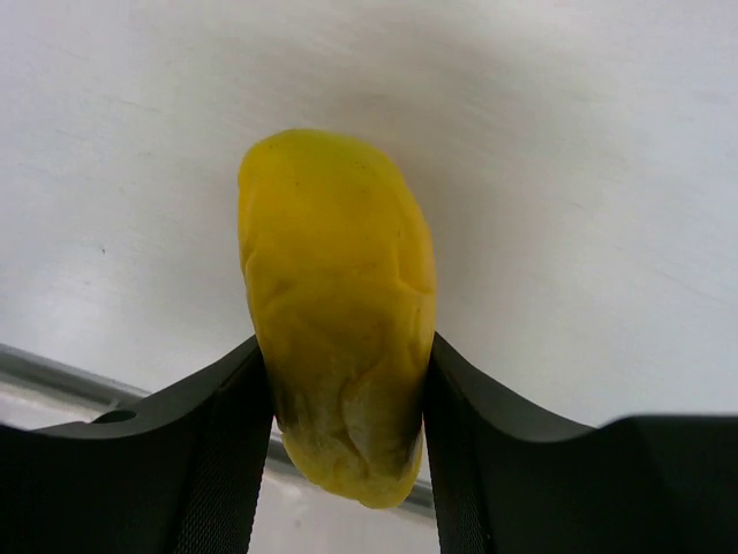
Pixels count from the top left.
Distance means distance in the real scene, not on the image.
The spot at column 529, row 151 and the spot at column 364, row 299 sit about 0.081 metres from each other.
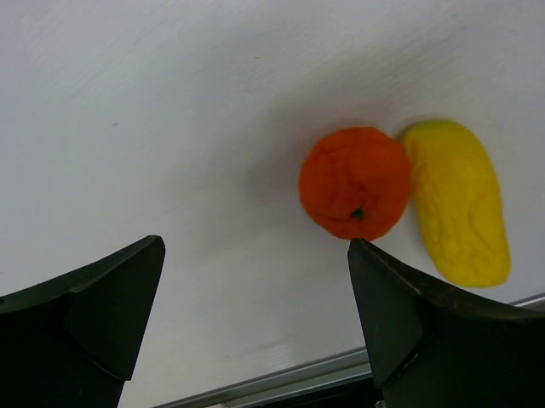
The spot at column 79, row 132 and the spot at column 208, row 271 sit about 0.148 metres from each other.
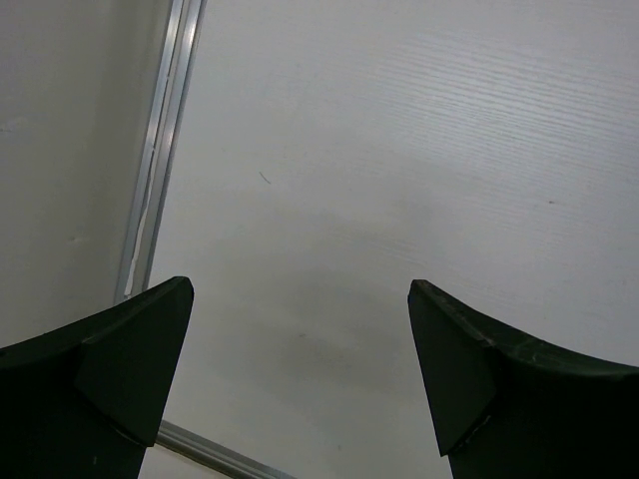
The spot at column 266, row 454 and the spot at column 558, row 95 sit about 0.378 metres from each other.
